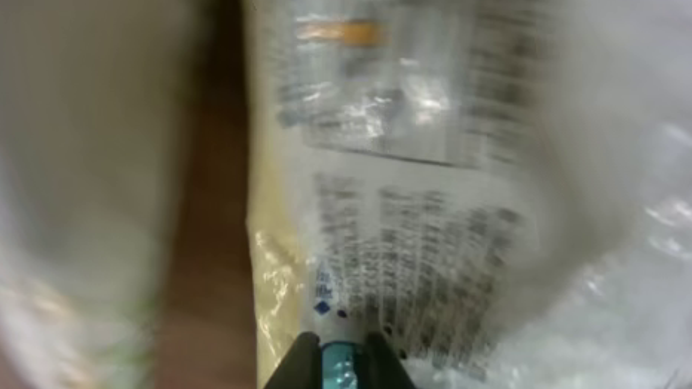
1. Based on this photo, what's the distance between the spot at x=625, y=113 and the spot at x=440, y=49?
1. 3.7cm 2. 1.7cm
1
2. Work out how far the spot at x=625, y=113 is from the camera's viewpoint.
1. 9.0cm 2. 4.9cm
1
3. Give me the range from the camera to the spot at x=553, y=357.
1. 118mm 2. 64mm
1
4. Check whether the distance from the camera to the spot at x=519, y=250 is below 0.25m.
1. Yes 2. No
1
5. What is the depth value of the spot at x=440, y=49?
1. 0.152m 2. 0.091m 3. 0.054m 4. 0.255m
2
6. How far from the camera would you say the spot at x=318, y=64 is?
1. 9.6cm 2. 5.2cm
1
